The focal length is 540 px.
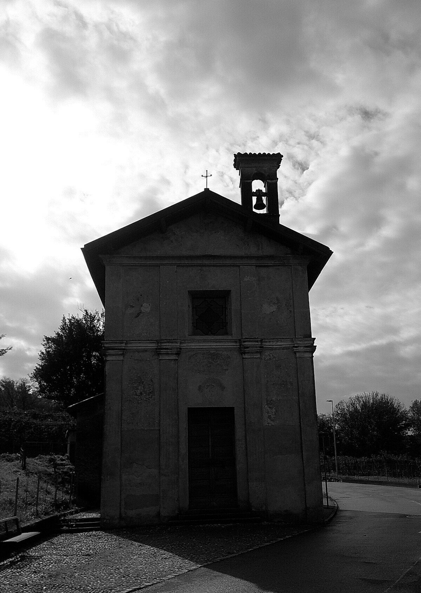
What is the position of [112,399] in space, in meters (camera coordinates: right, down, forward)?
(-2.46, 2.57, 13.44)

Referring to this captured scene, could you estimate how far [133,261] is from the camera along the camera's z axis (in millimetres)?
14531

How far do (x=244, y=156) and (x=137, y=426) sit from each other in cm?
846

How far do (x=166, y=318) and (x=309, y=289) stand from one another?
198 inches

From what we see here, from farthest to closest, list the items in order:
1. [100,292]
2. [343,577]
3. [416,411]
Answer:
[416,411] → [100,292] → [343,577]

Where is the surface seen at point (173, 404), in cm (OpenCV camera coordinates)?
(-94, 272, 1350)

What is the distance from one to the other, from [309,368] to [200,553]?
6025 millimetres

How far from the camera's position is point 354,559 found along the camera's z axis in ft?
28.3

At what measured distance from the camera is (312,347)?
14148 mm

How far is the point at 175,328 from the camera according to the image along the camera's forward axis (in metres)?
14.0

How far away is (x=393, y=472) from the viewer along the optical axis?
41.4 meters

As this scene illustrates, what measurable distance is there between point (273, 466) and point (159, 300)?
5.13 m

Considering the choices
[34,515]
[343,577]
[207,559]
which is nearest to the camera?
[343,577]

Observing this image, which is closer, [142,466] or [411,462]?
[142,466]

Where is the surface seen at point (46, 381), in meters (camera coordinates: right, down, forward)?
(-11.08, 5.70, 36.19)

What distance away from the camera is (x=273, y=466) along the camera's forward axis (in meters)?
13.3

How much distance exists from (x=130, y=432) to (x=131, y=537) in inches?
102

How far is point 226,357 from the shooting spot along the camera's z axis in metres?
14.0

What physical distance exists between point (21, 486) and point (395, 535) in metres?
10.1

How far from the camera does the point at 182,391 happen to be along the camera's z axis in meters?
13.7

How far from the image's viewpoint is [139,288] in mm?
14367

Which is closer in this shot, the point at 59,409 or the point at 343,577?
the point at 343,577
